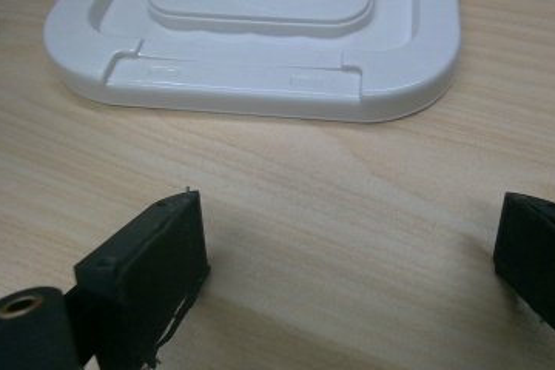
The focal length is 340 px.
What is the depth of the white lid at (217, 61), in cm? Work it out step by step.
Real span ≈ 14.8 cm
Opposite edges: (54, 61), (455, 61)
Span in the image = 455 − 54 = 401 px
Depth = focal length × real span ÷ span in the image = 340 × 14.8 ÷ 401 = 12.5 cm
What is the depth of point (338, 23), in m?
0.134
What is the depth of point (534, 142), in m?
0.120
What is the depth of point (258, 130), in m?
0.123
